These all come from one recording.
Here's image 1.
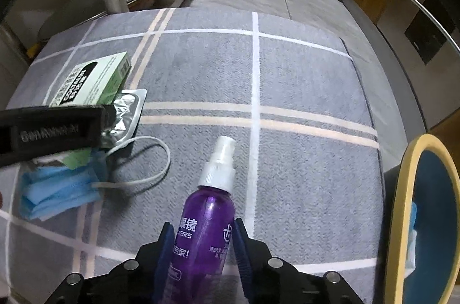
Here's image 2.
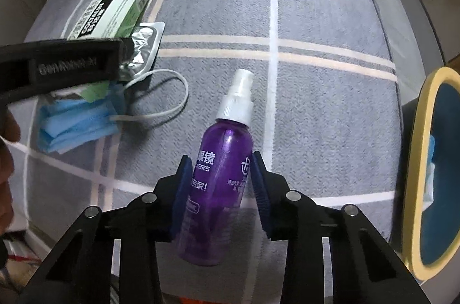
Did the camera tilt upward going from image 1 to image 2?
no
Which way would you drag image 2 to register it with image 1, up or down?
down
